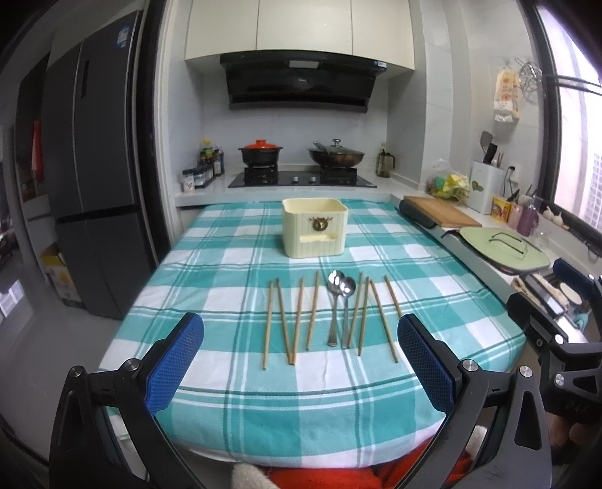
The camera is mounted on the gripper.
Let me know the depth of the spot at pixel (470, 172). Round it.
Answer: 89 cm
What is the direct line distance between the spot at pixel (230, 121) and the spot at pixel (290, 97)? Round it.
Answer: 41 cm
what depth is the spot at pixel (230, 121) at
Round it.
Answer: 128 cm
